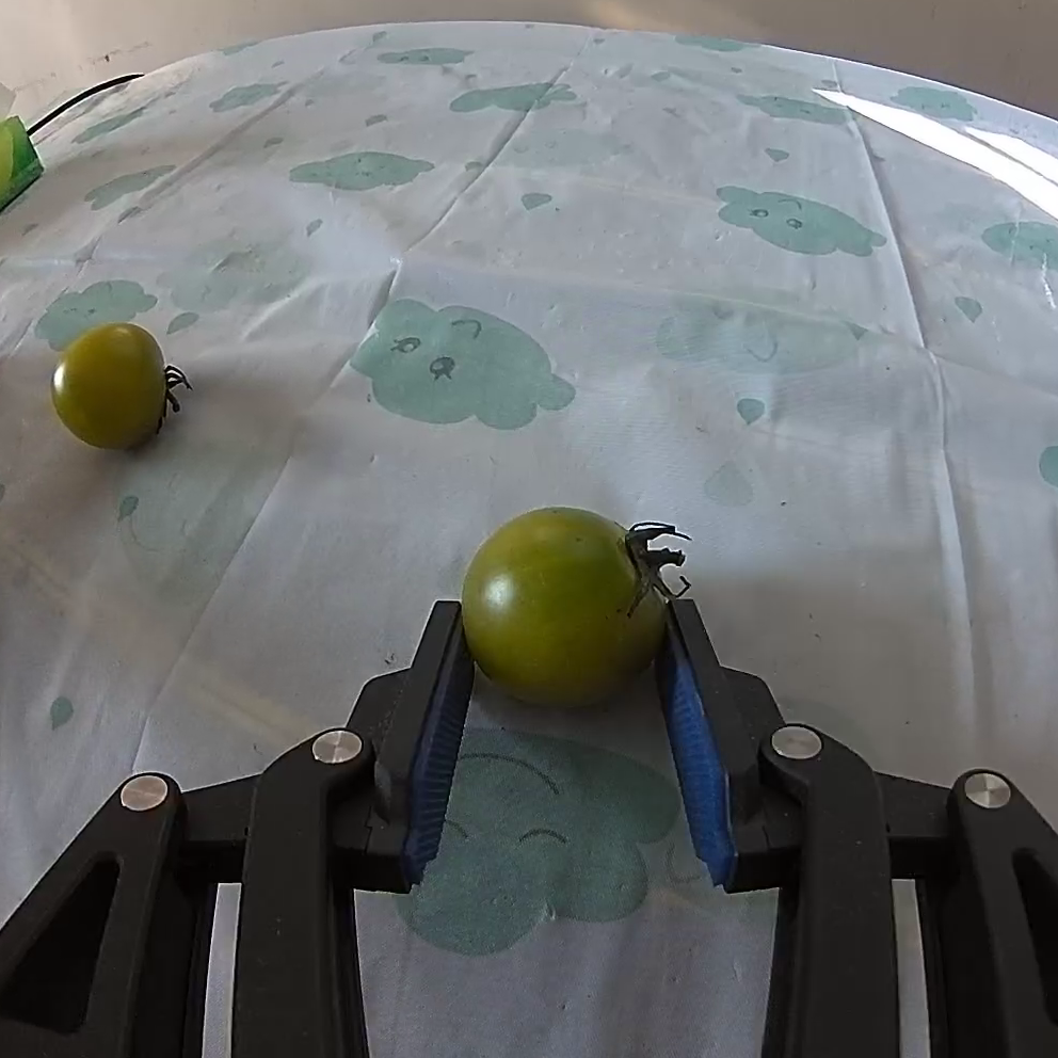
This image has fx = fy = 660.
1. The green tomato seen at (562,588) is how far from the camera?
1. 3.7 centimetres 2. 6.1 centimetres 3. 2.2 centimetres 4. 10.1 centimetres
4
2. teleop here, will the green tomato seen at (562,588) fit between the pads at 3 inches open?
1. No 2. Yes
2
